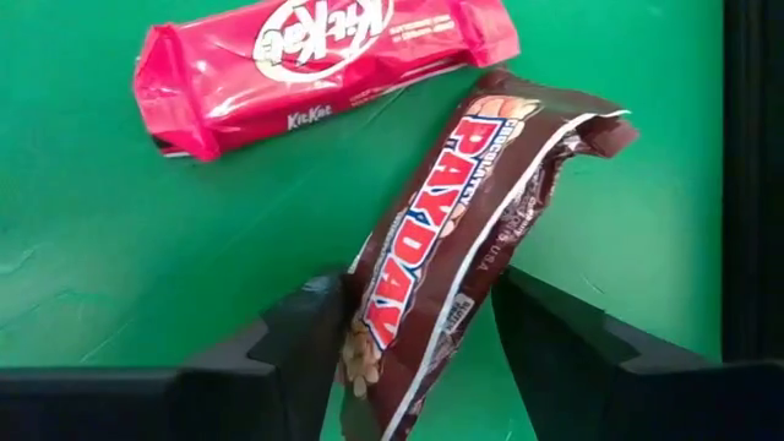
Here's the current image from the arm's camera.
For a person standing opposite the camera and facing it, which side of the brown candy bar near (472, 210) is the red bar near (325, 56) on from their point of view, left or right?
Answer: Right
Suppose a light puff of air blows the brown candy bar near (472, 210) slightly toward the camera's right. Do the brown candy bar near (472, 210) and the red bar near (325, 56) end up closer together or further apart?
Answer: Further apart
